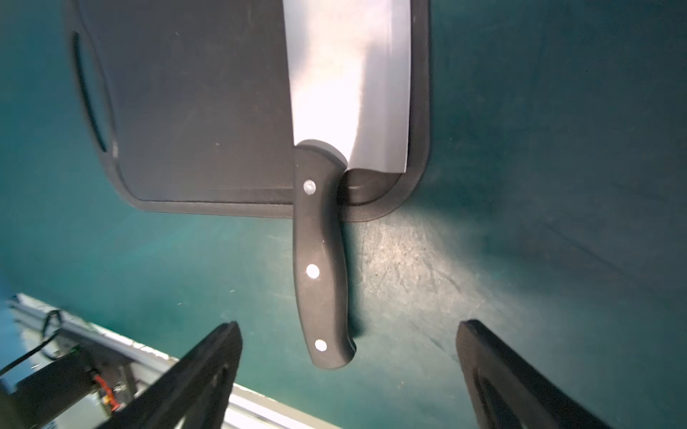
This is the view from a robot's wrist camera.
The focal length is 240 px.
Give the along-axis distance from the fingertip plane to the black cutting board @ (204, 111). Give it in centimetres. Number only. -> 12.5
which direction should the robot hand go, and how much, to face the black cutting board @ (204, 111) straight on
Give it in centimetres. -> left: 10.3; up: 6.9
